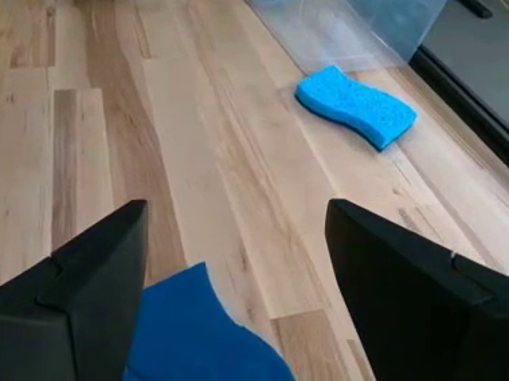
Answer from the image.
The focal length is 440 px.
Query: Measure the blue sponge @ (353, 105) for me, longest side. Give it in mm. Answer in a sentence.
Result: The actual length of the blue sponge @ (353, 105) is close to 105 millimetres.
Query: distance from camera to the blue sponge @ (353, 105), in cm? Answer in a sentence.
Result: The z-distance from the camera to the blue sponge @ (353, 105) is 42.0 centimetres.
